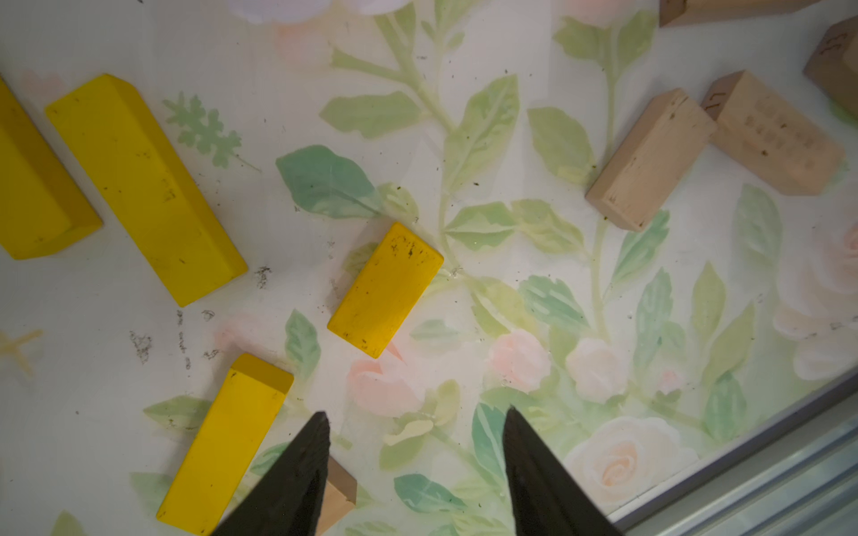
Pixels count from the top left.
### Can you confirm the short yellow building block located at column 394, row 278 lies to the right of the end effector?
Nope.

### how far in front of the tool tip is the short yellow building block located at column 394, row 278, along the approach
0.063 m.

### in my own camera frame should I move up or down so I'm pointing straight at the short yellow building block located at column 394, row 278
Up.

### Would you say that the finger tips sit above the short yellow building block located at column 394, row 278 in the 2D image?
Nope.

